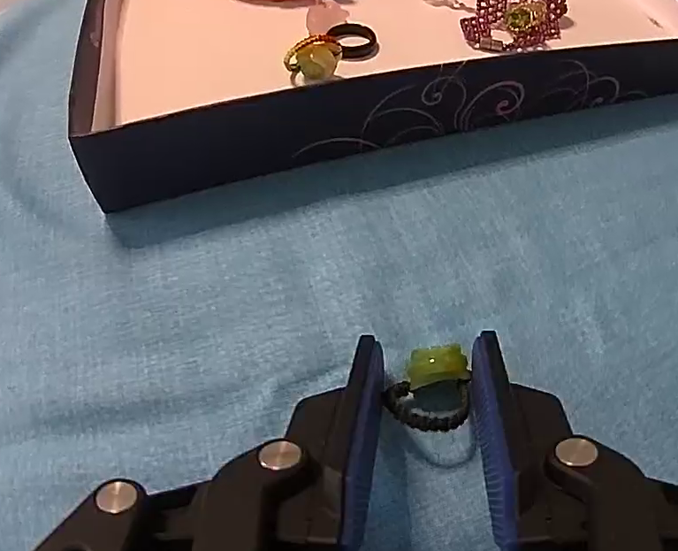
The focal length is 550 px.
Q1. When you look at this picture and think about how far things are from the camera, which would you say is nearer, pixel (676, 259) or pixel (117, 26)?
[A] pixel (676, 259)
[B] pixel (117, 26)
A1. [A]

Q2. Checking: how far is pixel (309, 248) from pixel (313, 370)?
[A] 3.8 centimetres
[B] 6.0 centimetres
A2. [A]

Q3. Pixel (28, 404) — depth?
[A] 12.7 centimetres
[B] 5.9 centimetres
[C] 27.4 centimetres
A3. [A]

